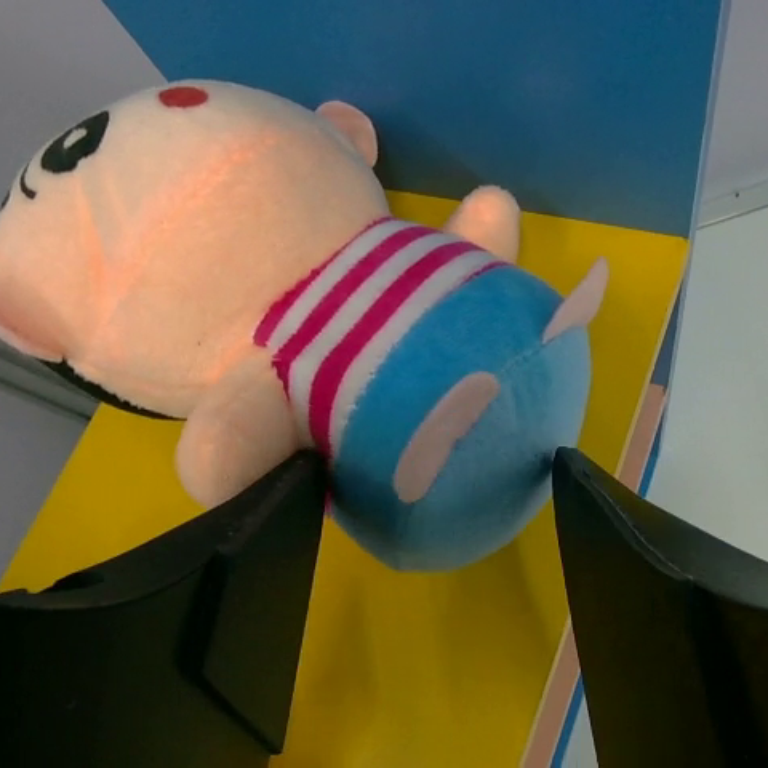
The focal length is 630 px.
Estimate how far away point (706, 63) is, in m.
0.148
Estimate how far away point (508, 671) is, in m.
0.171
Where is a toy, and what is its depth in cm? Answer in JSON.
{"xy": [197, 255], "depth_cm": 12.8}
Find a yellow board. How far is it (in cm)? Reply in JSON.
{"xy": [421, 668], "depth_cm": 17.7}
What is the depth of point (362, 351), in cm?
12.5
